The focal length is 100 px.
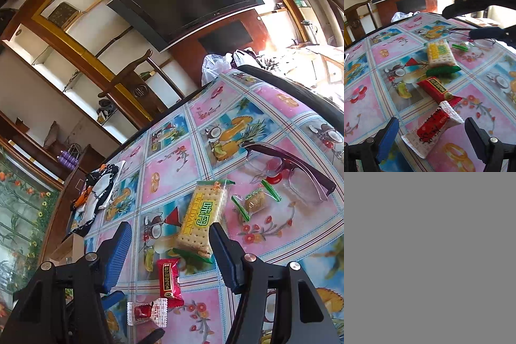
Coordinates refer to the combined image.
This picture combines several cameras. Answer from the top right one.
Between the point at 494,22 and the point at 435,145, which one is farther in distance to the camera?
the point at 494,22

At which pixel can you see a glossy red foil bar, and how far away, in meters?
(437, 89), 0.148 meters

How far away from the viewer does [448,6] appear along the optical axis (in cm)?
9.2

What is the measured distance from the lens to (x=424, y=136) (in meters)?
0.11

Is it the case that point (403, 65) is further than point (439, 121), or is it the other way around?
point (403, 65)

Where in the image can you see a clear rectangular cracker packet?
[440,52]

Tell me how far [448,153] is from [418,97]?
0.09m

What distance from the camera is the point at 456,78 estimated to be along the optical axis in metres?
0.18

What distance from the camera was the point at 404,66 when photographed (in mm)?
211

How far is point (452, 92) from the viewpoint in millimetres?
160

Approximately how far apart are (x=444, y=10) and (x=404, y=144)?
0.17 m

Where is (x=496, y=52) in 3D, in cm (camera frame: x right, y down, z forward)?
(16.4, -8.6, 21.4)

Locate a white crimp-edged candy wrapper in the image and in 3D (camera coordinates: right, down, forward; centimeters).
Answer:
(433,130), at (0.3, 4.8, 10.8)

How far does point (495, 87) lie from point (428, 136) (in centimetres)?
14.0

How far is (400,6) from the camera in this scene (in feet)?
3.79

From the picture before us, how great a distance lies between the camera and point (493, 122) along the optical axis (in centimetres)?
12.2

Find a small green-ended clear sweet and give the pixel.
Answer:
(460, 47)

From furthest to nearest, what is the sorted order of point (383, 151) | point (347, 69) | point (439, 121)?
1. point (347, 69)
2. point (439, 121)
3. point (383, 151)

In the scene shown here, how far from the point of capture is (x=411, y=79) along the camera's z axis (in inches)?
7.32

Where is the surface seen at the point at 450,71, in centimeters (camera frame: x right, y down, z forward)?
(3.6, -2.5, 18.1)

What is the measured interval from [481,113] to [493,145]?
0.08 m
